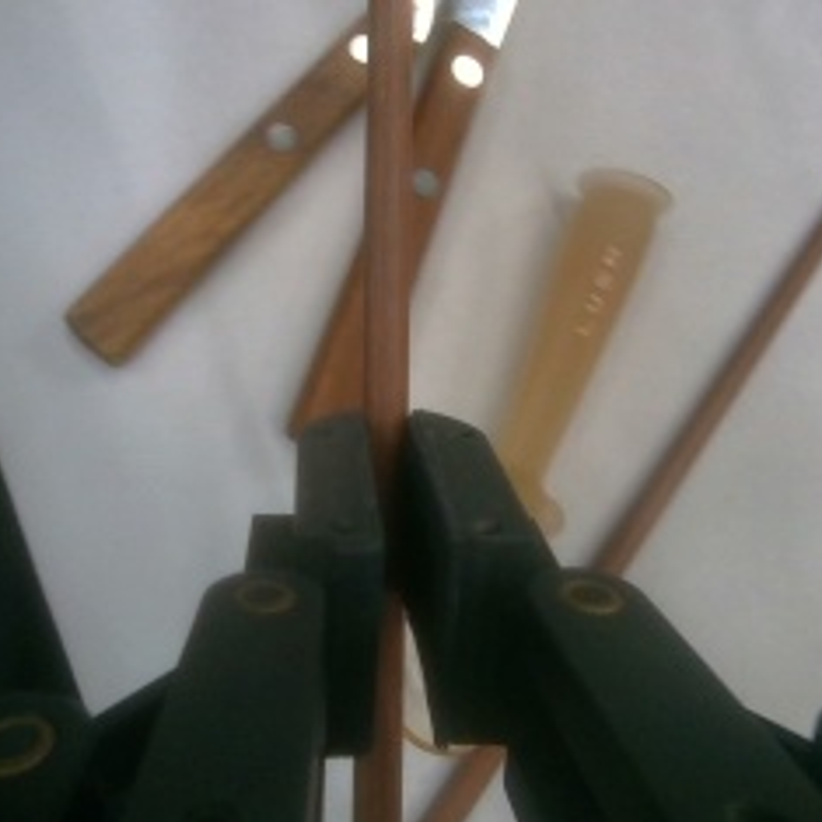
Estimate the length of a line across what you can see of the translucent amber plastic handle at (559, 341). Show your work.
Actual size: about 1.5 cm
Opposite edges: (534, 333), (600, 355)
Apparent size = sqrt((600 - 534)^2 + (355 - 333)^2) = 70 px
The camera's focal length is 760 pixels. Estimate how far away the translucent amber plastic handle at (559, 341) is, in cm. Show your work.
Distance = focal length * actual size / apparent size = 760 * 1.5 / 70 = 16.3 cm
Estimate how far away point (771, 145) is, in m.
0.180
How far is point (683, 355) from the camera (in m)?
0.177
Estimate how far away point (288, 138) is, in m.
0.162
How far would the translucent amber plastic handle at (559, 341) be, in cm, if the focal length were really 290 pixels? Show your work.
Distance = focal length * actual size / apparent size = 290 * 1.5 / 70 = 6.2 cm
